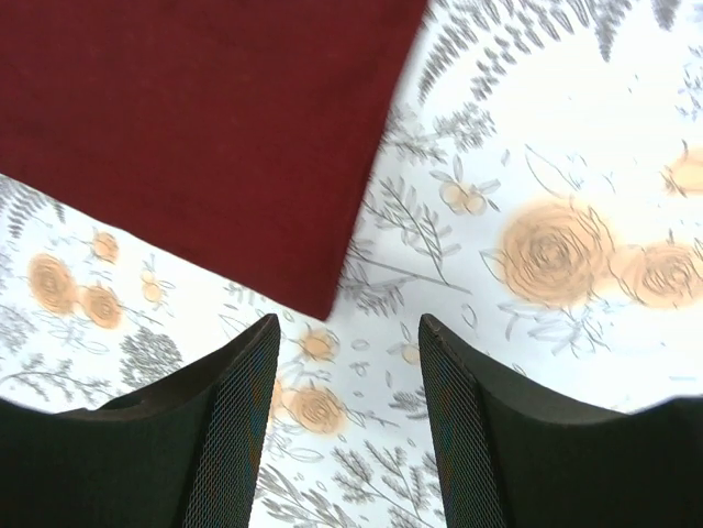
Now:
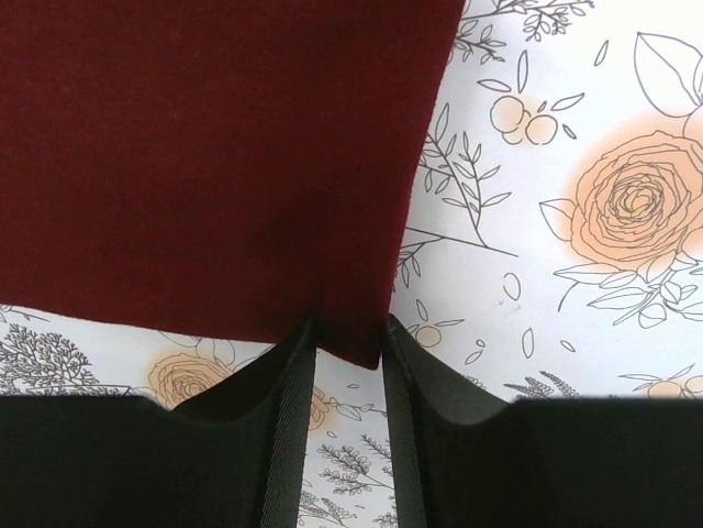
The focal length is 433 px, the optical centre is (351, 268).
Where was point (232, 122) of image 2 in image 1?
[286, 197]
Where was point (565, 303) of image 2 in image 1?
[511, 332]
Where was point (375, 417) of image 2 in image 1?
[375, 425]
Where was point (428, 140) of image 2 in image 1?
[402, 209]
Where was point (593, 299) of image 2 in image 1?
[533, 330]
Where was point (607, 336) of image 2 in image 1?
[550, 363]
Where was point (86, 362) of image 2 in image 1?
[179, 358]
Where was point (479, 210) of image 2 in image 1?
[440, 258]
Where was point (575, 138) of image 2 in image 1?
[498, 209]
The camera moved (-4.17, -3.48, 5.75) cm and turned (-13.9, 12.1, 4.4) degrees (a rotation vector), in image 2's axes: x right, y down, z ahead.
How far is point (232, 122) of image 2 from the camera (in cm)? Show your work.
In image 1: (286, 197)
Lens distortion: small
Corrected for the turn = (286, 197) rotated by (13.9, -12.1, -4.4) degrees = (168, 84)
Parallax in x = 168 - 232 = -64 px
Pixels from centre = 168 - 351 = -183 px
Depth = (focal length * move right - pixels from centre * move ahead) / parallax = (433 * (-4.17) - (-183) * 5.75) / (-64) = (-1805.61 - (-1052.25)) / (-64) = -753.36 / (-64) = 11.8 cm
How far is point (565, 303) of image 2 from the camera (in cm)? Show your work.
In image 1: (511, 332)
Lens distortion: small
Corrected for the turn = (511, 332) rotated by (13.9, -12.1, -4.4) degrees = (413, 217)
Parallax in x = 413 - 565 = -152 px
Pixels from centre = 413 - 351 = 62 px
Depth = (focal length * move right - pixels from centre * move ahead) / parallax = (433 * (-4.17) - 62 * 5.75) / (-152) = (-1805.61 - 356.5) / (-152) = -2162.11 / (-152) = 14.2 cm
